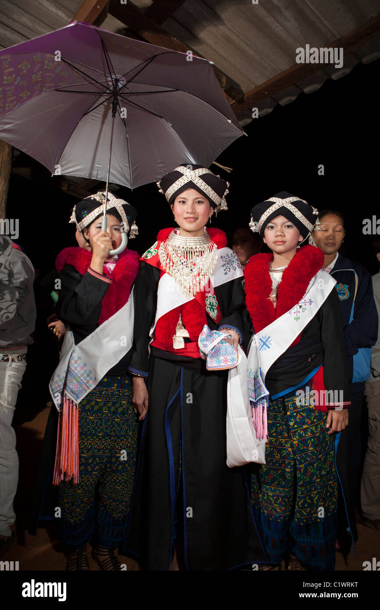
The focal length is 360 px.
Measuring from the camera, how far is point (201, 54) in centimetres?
298

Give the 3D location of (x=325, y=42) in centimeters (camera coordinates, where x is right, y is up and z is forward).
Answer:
(103, 200, 276)

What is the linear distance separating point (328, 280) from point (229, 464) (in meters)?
1.06

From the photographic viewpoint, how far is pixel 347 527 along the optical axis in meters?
2.10

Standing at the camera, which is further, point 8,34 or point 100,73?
point 8,34

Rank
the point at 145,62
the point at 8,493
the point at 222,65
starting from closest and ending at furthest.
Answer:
1. the point at 145,62
2. the point at 8,493
3. the point at 222,65

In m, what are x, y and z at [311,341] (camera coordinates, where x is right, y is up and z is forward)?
(0.63, -0.19, 1.88)

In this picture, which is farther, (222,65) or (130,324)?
(222,65)

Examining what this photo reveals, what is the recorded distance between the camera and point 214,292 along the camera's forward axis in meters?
1.97

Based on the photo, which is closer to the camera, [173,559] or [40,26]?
[173,559]

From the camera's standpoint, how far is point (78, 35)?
1.52 meters

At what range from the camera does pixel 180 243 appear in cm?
194

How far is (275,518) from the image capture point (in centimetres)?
179

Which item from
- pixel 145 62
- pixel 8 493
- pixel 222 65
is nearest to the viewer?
pixel 145 62

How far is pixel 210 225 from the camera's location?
4719 millimetres

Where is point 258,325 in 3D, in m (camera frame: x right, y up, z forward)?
(0.36, -0.11, 1.90)

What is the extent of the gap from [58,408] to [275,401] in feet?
3.70

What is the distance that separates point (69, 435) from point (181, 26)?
295 centimetres

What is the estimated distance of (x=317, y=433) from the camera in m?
1.81

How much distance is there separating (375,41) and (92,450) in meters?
3.42

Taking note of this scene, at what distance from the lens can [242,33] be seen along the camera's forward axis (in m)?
2.71

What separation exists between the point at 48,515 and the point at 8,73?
2273mm
